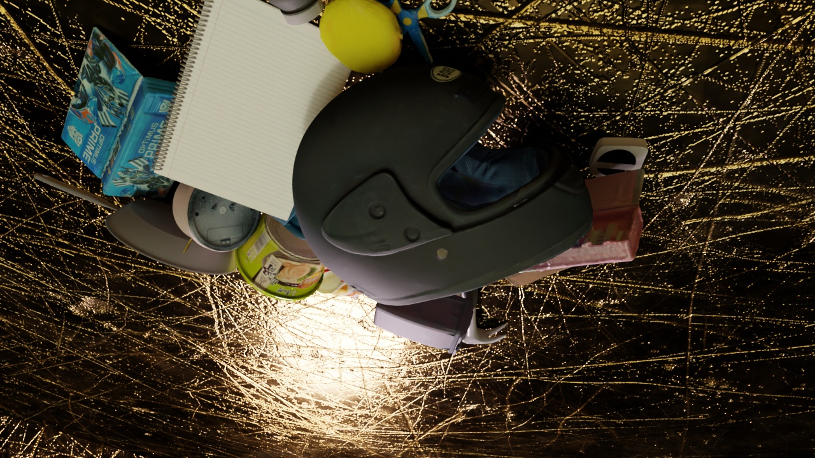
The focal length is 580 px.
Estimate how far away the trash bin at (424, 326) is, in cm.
101.6
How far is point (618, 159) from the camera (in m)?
0.74
